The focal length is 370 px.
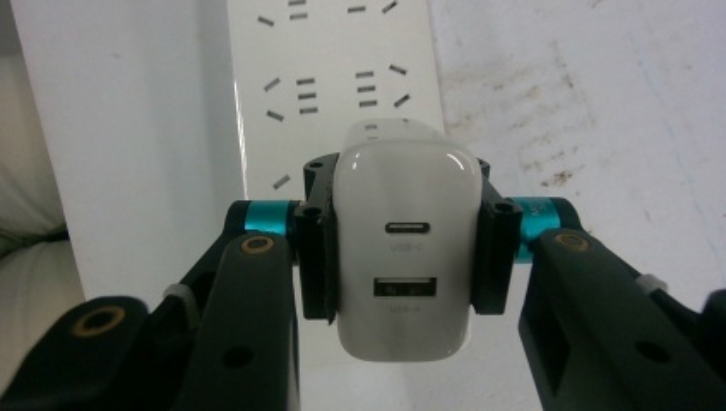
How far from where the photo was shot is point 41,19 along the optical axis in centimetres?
19.1

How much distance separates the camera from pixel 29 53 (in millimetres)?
190

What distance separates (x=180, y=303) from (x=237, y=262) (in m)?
0.012

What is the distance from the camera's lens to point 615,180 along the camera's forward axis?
183mm

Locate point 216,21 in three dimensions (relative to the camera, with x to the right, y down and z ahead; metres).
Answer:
(-0.075, -0.095, 0.191)

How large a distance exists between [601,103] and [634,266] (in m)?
0.082

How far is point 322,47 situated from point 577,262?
0.132 metres

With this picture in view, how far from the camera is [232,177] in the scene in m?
0.184

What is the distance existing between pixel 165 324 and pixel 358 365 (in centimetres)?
13.1

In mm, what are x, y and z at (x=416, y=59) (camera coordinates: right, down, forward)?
(23, -62, 158)

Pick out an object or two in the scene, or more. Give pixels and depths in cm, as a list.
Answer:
- white charger (406, 249): 8.7 cm
- white power strip (338, 81): 15.7 cm

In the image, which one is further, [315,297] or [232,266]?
[315,297]

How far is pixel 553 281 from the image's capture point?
0.067 m

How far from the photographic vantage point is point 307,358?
0.147 m

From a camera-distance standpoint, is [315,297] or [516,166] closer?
[315,297]

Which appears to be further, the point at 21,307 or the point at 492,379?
the point at 21,307

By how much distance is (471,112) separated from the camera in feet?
0.611

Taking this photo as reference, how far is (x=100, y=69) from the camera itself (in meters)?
0.189
